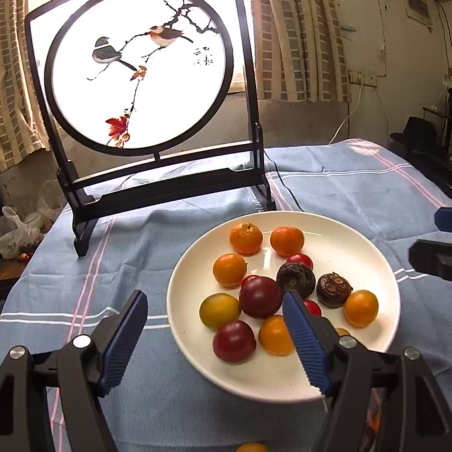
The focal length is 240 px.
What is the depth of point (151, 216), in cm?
41.5
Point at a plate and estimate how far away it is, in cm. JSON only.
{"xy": [370, 247], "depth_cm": 25.3}
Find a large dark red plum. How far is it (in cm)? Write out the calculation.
Location: (260, 297)
Endpoints: (255, 318), (266, 276)
Size in the image = √((266 − 255)² + (318 − 276)²) = 43 px
Real size ≈ 4.0 cm
Distance = focal length × real size / size in the image = 240 × 4.0 / 43 = 22.3 cm
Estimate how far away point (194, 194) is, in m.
0.421
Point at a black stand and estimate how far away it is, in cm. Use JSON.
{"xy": [140, 79], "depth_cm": 29.6}
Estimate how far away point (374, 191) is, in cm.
40.7
